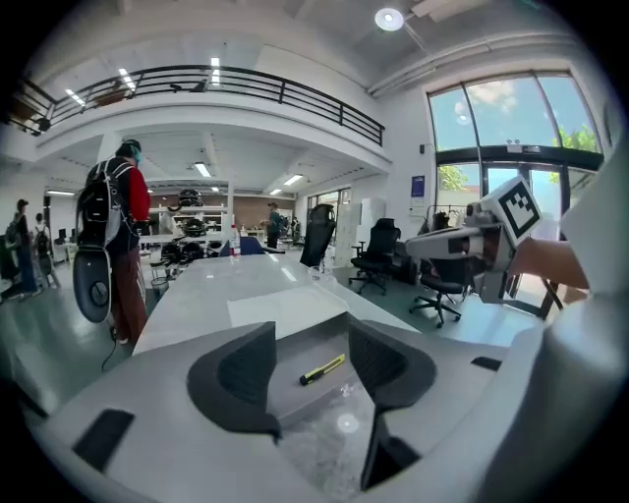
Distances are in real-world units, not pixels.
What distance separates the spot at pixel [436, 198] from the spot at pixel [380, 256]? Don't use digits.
one hundred eighty-seven centimetres
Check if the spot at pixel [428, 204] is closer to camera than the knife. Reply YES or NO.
NO
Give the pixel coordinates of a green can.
not in view
